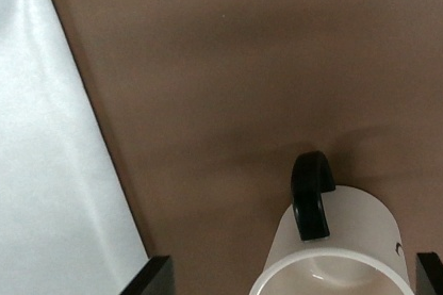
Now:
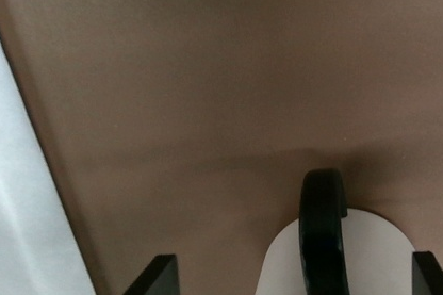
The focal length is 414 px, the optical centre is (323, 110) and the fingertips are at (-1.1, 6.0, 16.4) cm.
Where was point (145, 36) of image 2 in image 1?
[179, 69]
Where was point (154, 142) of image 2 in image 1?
[190, 146]
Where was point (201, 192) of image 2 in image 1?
[226, 181]
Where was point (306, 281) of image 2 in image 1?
[299, 229]
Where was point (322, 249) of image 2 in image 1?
[307, 199]
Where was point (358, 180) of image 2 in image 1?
[344, 162]
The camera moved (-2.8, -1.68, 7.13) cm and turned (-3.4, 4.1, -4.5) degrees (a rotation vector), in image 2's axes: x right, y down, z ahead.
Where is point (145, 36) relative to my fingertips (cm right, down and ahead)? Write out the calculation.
Same point in image 1: (179, 69)
Lens distortion: small
Corrected for the turn = (179, 69) rotated by (3.4, -4.1, 4.5) degrees = (148, 30)
Disparity in y = 30 − 36 = -6 px, too small to triangulate
Depth by eye ≈ 19.7 cm
Right of the camera = (x − centre x) × depth / focal length = (145 − 323) × 19.7 / 414 = -8.5 cm
Down from the camera = (y − centre y) × depth / focal length = (36 − 110) × 19.7 / 414 = -3.5 cm
From the fingertips = (right, down, depth) − fingertips = (-8.5, -3.5, 19.7) − (-1.1, 6.0, 16.4) = (-7.4, -9.5, 3.3) cm
Between the fingers? no
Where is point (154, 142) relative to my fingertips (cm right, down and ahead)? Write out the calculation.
Same point in image 1: (190, 146)
Lens distortion: small
Corrected for the turn = (190, 146) rotated by (3.4, -4.1, 4.5) degrees = (155, 110)
Disparity in y = 110 − 142 = -32 px
Pixels from centre = 110 − 110 = 0 px
Depth = (focal length × move down − pixels from centre × move ahead) / disparity = (414 × (-1.68) − 0 × 7.13) / (-32) = (-695.52 − 0) / (-32) = -695.52 / (-32) = 21.7 cm
Right of the camera = (x − centre x) × depth / focal length = (154 − 323) × 21.7 / 414 = -8.9 cm
Down from the camera = (y − centre y) × depth / focal length = (142 − 110) × 21.7 / 414 = 1.7 cm
From the fingertips = (right, down, depth) − fingertips = (-8.9, 1.7, 21.7) − (-1.1, 6.0, 16.4) = (-7.8, -4.3, 5.3) cm
Between the fingers? no
